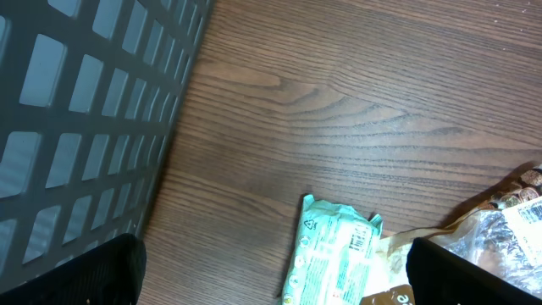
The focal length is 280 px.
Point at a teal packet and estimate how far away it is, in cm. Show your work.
Location: (337, 238)
Endpoints: (295, 249), (369, 266)
Size in the image = sqrt((369 - 295)^2 + (266 - 249)^2) = 76 px
True size: about 7.0 cm
Depth = focal length * true size / size in the image = 280 * 7.0 / 76 = 25.8 cm
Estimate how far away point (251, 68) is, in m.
0.283
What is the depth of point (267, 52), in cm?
28.1
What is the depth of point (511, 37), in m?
0.265
